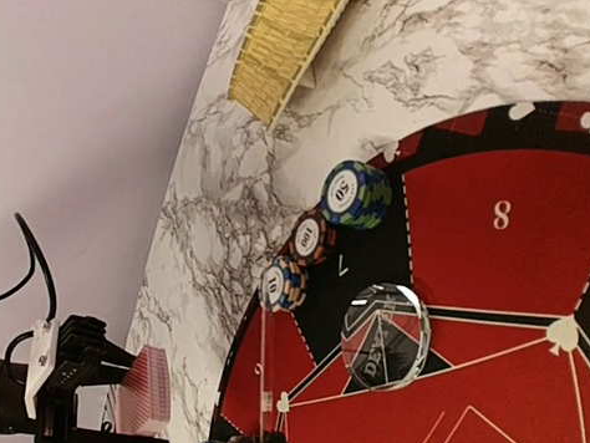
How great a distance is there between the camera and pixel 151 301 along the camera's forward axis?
0.598 meters

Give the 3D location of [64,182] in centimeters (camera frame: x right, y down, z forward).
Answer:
(-35.7, -6.3, 59.9)

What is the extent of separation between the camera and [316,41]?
307 mm

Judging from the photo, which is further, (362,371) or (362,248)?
(362,248)

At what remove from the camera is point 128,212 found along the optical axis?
2.174 feet

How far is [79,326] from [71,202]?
0.453 m

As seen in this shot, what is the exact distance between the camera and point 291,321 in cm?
31.2

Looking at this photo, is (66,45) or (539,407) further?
(66,45)

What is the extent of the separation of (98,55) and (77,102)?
0.080 metres

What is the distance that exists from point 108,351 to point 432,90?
30.4 centimetres

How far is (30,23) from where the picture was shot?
51.0 centimetres

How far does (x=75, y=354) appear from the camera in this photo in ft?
0.735

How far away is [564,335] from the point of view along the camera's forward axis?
15.3cm

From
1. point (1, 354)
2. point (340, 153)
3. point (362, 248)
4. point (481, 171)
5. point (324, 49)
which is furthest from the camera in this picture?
point (1, 354)

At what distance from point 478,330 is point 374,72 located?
0.646ft

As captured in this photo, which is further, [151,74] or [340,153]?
[151,74]

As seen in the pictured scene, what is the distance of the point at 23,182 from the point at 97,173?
0.122 m

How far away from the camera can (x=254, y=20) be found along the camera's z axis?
1.389ft

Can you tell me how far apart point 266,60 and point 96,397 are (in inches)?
27.24

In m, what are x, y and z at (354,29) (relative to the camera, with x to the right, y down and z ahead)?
(0.051, -0.159, 0.331)

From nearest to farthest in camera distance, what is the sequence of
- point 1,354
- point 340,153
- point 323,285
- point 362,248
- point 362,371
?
point 362,371 < point 362,248 < point 323,285 < point 340,153 < point 1,354

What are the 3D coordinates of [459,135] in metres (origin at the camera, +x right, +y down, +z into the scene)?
(0.092, -0.048, 0.225)

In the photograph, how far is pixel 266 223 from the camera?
1.241 feet
